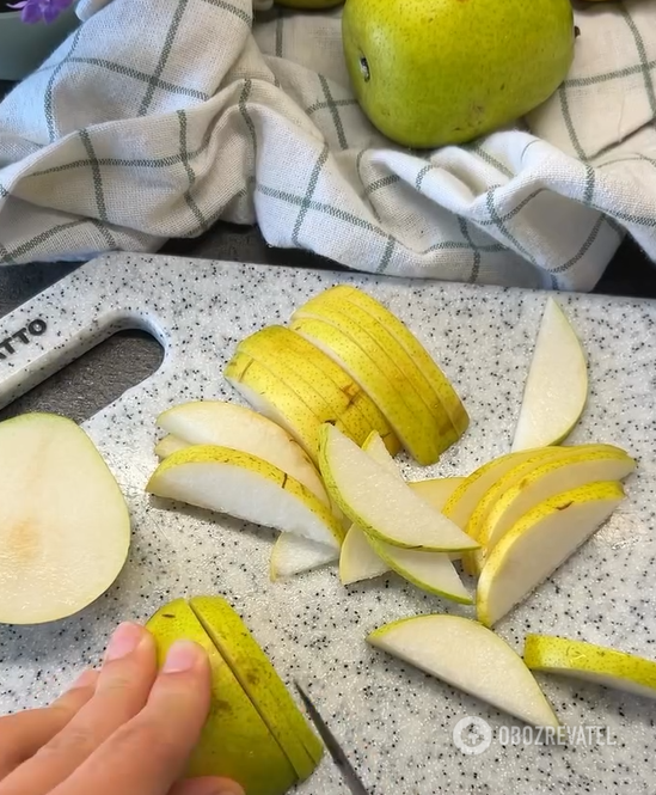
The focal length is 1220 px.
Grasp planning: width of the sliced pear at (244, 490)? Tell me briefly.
The sliced pear at (244, 490) measures 22 mm across.

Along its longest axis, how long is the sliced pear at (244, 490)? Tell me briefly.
The actual length of the sliced pear at (244, 490) is close to 69 mm.

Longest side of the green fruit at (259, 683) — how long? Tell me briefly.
Judging from the image, the green fruit at (259, 683) is about 67 mm long.

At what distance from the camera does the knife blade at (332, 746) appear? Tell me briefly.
The knife blade at (332, 746) appears at a camera distance of 419 mm.

